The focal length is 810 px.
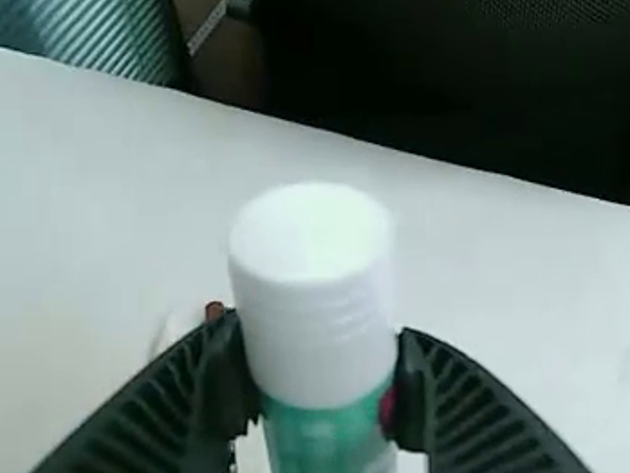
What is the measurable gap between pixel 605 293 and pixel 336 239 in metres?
0.422

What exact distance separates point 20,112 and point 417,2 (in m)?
0.311

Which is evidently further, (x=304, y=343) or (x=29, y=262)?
(x=29, y=262)

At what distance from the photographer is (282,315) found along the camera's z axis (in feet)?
0.397

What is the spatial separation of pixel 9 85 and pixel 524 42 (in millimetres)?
399

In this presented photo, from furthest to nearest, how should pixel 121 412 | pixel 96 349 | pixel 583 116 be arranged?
pixel 583 116 > pixel 96 349 > pixel 121 412

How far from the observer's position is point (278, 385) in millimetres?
130

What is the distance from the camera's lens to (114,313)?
0.509m

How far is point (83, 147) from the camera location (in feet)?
1.972

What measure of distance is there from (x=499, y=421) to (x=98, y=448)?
0.053m

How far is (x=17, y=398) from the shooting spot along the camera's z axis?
47.6 cm

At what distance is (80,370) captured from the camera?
1.592ft

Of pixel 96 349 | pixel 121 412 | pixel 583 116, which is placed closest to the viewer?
pixel 121 412

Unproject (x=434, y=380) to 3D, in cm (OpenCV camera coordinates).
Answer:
(1.8, 2.2, 12.2)

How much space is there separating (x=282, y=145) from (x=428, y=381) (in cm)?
48.3

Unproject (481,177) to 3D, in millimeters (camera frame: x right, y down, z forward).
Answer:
(117, -41, 565)

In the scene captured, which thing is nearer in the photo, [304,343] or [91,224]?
[304,343]

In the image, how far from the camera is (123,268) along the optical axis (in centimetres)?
53.0

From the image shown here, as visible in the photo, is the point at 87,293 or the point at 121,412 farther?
the point at 87,293

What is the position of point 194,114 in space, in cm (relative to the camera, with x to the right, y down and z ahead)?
(-9.1, -9.2, 61.8)

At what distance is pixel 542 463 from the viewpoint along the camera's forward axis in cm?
10.1

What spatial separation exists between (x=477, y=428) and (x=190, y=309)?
16.17 inches

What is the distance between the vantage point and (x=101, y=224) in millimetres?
554
